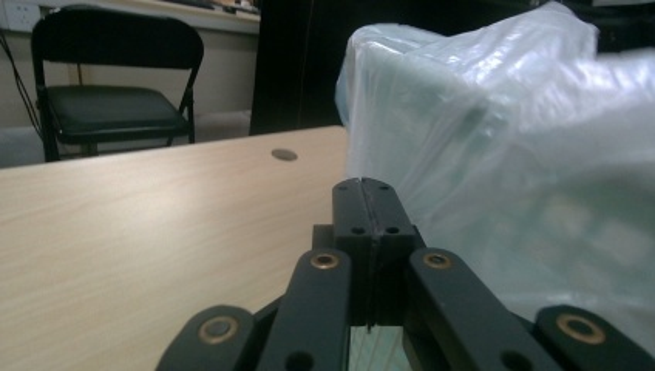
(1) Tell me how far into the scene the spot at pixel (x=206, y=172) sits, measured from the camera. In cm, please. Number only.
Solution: 51.3
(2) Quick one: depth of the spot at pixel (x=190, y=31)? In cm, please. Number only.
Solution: 105.3
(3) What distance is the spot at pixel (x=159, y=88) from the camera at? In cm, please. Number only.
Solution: 152.7
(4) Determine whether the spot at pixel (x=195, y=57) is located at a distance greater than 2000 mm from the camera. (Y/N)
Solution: N.
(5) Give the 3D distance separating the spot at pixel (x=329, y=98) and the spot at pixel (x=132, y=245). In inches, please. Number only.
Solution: 53.7
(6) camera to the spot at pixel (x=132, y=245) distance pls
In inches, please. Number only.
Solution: 14.0
